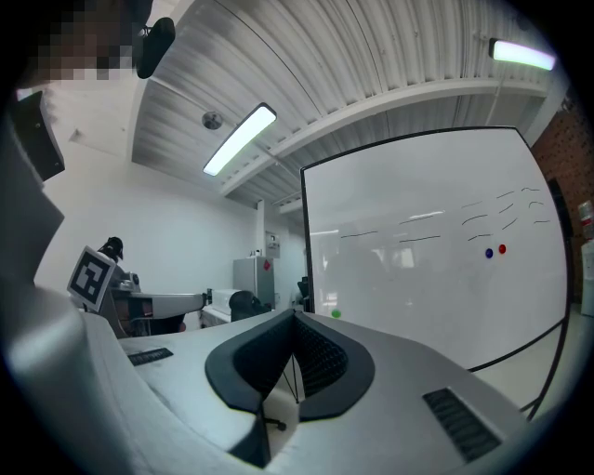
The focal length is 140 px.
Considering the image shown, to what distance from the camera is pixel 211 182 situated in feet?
8.210

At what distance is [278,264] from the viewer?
11.253 feet

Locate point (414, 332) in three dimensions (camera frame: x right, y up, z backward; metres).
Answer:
(0.371, -0.303, -0.318)

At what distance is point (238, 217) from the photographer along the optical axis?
2.955 meters

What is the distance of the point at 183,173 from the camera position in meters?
2.025

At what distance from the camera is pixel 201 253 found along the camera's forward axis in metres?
2.167

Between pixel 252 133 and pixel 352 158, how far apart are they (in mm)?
1195

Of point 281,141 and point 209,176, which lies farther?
point 209,176

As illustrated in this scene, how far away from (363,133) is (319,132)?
30.59 inches

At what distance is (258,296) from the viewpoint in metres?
2.273

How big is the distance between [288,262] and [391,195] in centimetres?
350.5

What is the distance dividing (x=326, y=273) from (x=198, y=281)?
2.411 m

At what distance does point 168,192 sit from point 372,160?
2.809 meters

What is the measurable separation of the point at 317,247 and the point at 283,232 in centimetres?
333.0

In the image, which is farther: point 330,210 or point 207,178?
point 207,178

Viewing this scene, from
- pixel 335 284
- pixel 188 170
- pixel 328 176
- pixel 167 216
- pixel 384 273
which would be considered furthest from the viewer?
pixel 188 170

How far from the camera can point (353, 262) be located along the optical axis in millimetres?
468

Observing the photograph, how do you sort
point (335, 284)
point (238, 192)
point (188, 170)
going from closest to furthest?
point (335, 284), point (188, 170), point (238, 192)

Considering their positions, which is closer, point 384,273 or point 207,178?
point 384,273

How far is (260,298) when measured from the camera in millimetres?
2299

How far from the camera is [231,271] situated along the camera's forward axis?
2.603 m

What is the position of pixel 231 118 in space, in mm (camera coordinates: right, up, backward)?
(-829, 1493, -1343)

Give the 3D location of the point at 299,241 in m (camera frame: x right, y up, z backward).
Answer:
(0.089, -0.120, -4.479)
